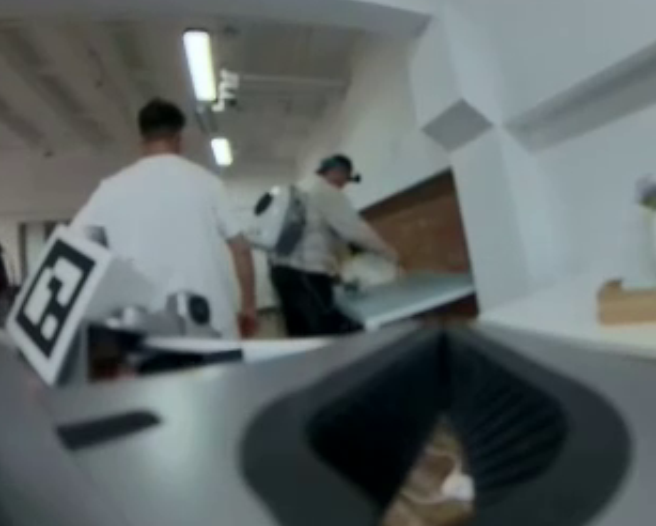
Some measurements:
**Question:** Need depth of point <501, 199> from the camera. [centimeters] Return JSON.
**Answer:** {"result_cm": 124.9}

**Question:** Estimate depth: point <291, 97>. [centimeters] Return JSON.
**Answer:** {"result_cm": 379.4}

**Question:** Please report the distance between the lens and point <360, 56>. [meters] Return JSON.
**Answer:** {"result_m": 2.820}

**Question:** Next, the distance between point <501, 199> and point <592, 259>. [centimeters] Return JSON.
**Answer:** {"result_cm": 47.6}

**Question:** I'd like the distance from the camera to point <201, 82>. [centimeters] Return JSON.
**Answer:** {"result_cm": 305.8}

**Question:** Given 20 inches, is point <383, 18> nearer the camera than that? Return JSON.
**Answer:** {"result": false}

